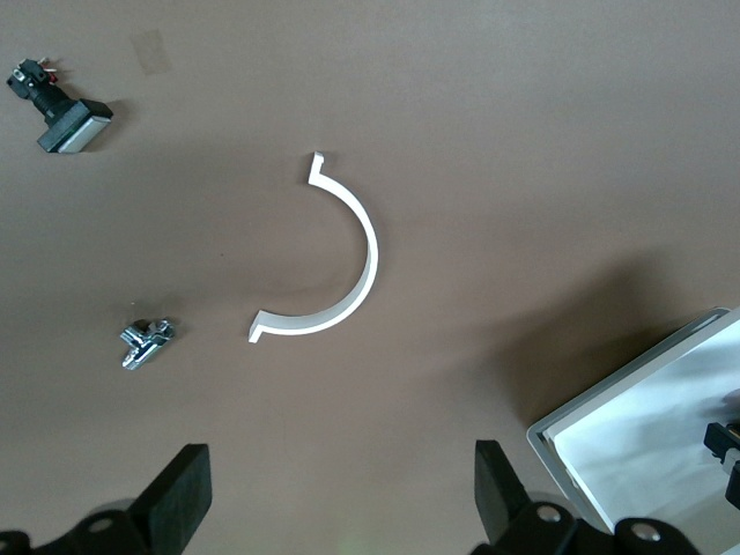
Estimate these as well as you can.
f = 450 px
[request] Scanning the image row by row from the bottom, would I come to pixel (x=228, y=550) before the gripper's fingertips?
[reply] Yes.
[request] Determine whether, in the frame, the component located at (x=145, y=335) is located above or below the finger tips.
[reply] Above.
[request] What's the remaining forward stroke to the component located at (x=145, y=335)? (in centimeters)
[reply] 26.6 centimeters.
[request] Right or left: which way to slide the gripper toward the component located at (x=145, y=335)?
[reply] Left.
